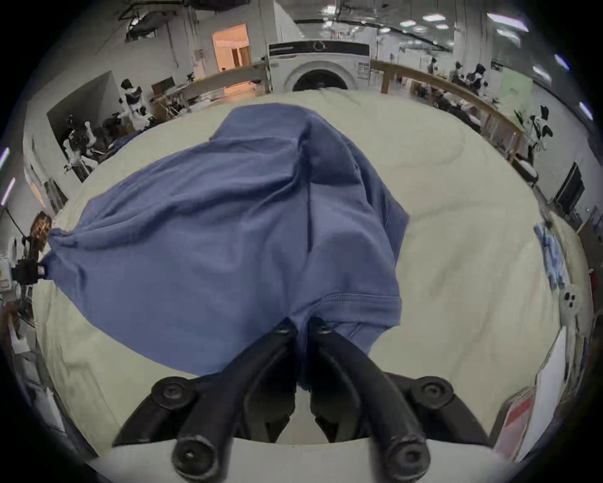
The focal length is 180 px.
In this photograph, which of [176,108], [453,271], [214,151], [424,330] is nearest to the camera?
[424,330]

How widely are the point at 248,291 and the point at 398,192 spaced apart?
0.19 metres

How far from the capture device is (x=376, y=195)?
21.4 cm

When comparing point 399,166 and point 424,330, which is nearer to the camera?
point 424,330

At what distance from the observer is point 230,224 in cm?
21.3

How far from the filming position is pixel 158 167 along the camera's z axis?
0.962 feet

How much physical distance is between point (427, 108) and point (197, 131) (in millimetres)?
815

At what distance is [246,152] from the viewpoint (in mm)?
281

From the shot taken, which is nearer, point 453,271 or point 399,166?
point 453,271

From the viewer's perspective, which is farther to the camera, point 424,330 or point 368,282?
point 368,282

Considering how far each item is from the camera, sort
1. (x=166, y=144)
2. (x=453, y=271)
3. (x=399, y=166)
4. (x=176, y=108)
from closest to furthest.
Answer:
(x=453, y=271) → (x=399, y=166) → (x=166, y=144) → (x=176, y=108)

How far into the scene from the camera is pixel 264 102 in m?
0.45

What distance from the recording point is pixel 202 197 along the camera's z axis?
225 mm

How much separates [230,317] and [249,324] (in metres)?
0.02

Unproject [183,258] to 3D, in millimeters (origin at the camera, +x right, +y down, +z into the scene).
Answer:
(-144, 21, 188)

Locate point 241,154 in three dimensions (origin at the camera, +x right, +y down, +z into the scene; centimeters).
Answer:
(-10.6, -15.4, 28.0)

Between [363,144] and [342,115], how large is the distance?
5.67 inches

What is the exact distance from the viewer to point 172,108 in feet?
8.39

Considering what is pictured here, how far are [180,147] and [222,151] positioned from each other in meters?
0.12

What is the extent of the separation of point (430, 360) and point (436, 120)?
2.005ft

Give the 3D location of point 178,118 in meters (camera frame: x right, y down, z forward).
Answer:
(-0.575, -0.576, 0.575)

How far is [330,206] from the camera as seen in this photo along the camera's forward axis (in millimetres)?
204

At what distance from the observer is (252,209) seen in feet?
0.72
